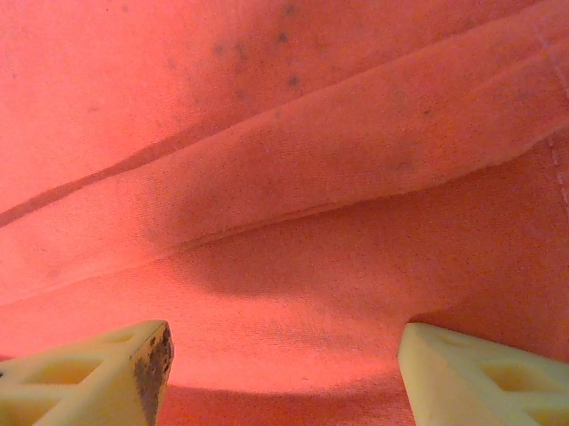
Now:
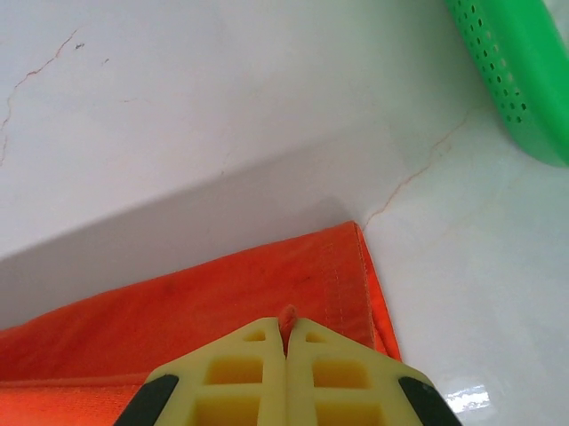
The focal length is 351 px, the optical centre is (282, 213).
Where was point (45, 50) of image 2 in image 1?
out of view
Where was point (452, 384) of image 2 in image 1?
out of view
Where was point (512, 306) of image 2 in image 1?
out of view
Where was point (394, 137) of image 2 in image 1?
out of view
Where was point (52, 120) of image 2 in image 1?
out of view
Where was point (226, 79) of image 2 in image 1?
out of view
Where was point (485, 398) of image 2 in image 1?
out of view
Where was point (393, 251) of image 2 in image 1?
out of view
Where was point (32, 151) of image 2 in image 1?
out of view
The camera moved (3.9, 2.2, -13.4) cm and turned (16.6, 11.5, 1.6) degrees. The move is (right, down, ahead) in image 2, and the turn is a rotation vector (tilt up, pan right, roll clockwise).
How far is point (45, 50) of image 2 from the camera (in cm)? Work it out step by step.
In image 1: out of view, so can't triangulate
Estimated depth ≈ 24.9 cm
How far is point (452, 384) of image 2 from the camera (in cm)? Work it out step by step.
In image 1: out of view, so can't triangulate
Estimated depth ≈ 19.6 cm
